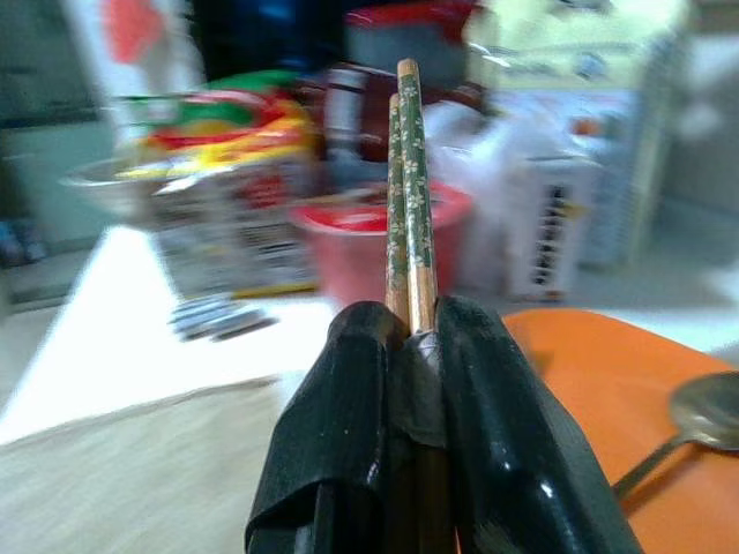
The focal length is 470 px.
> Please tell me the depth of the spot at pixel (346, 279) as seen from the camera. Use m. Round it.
I'd estimate 0.33 meters.
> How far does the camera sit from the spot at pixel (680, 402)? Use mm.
Roughly 241 millimeters.
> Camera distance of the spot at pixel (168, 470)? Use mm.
Roughly 239 millimeters from the viewpoint.
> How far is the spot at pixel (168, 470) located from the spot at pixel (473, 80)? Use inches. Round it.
Straight line: 15 inches.
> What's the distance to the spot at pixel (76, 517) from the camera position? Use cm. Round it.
I'd estimate 22 centimeters.
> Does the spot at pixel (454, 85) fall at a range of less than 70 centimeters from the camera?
Yes
